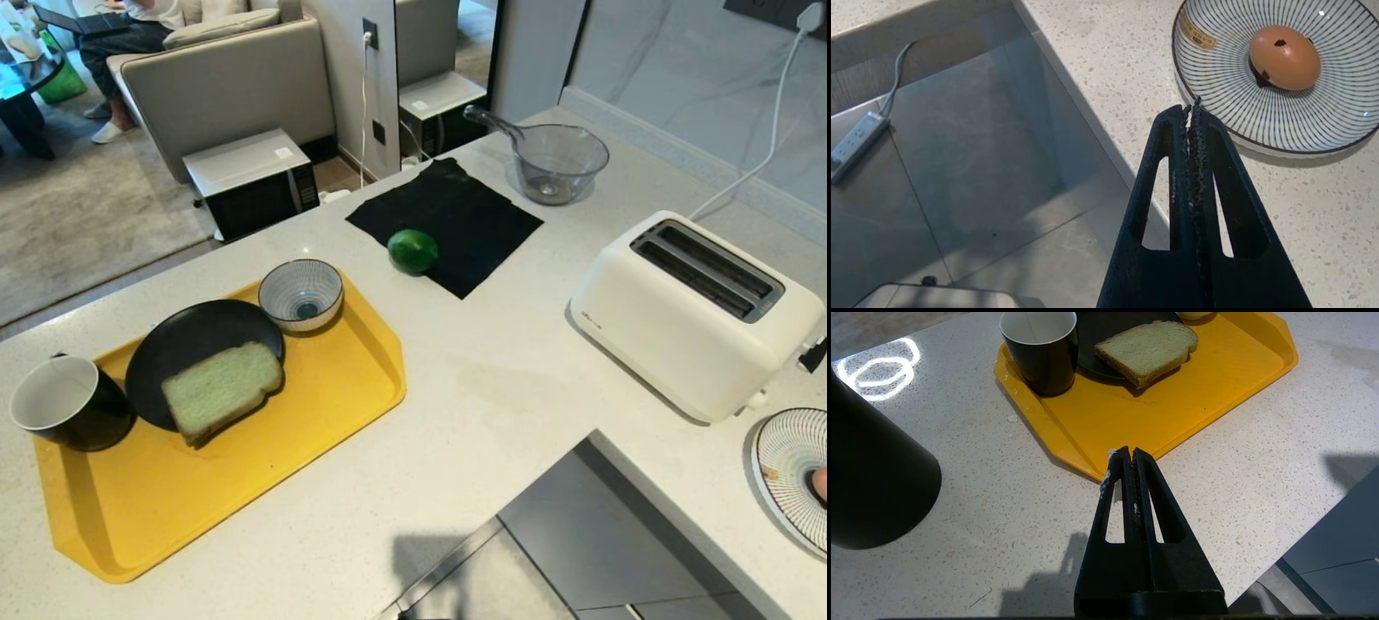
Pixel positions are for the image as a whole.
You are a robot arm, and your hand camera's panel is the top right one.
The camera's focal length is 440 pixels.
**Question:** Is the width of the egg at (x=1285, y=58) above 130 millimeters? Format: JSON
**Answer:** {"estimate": false}

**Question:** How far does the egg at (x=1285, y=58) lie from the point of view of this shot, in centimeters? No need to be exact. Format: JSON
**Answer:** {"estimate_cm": 32}

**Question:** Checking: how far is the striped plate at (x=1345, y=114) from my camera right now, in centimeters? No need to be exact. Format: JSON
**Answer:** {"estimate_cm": 35}

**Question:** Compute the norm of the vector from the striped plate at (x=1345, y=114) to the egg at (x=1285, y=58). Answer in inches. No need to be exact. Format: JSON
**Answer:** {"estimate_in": 3}

